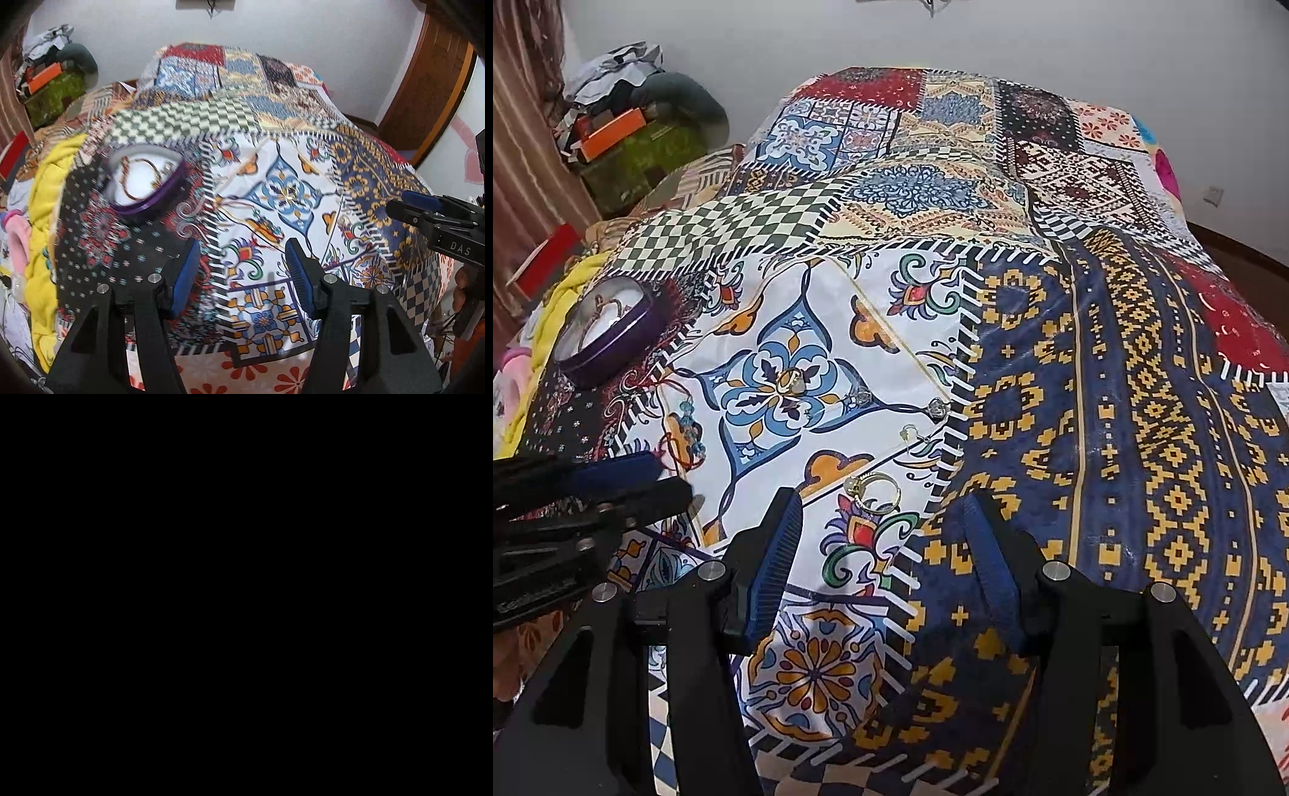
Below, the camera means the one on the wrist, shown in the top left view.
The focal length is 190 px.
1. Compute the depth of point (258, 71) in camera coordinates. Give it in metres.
0.59 m.
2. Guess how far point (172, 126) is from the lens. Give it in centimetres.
27 cm.
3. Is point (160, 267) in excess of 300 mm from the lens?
No.
